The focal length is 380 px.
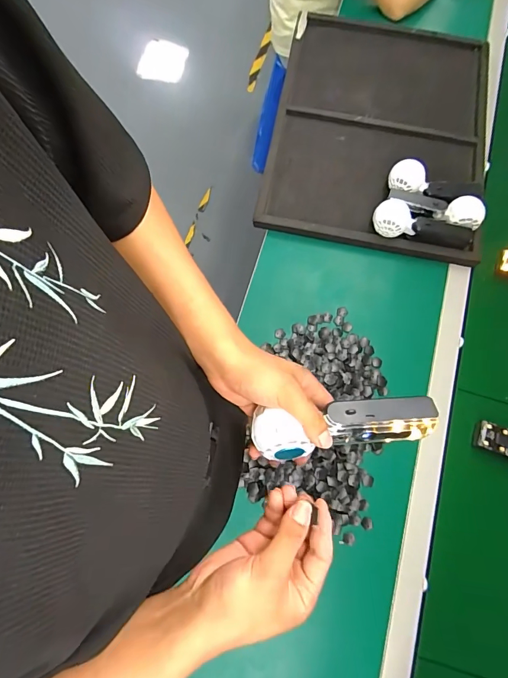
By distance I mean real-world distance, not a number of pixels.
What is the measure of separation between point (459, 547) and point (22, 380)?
0.671 m

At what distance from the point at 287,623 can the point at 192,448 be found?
145 millimetres

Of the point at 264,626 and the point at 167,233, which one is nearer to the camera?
the point at 264,626

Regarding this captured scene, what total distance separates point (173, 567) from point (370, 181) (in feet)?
2.257

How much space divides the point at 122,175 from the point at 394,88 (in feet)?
2.302

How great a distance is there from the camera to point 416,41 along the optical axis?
789 mm

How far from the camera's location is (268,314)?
0.671 meters

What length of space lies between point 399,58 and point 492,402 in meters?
0.706

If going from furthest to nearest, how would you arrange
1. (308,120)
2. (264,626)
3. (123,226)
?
(308,120)
(123,226)
(264,626)

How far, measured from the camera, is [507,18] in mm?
842

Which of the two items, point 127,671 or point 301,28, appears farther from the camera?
point 301,28

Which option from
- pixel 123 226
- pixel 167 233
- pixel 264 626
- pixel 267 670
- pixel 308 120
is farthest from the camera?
pixel 308 120

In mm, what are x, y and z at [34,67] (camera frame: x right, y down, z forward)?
(-127, -157, 219)

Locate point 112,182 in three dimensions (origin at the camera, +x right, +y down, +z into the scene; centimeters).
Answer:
(-10.6, -11.7, 28.4)

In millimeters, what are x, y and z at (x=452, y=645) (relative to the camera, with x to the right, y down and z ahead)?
(284, 440, 547)

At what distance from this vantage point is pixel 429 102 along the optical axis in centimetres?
73.4

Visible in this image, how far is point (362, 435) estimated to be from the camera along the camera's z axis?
1.192 feet

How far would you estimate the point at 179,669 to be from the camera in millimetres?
267

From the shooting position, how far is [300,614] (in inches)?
11.29

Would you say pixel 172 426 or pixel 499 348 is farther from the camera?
pixel 499 348

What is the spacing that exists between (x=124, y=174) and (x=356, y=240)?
0.496m

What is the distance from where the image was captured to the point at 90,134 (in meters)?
0.256

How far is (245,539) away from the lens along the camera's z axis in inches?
13.06
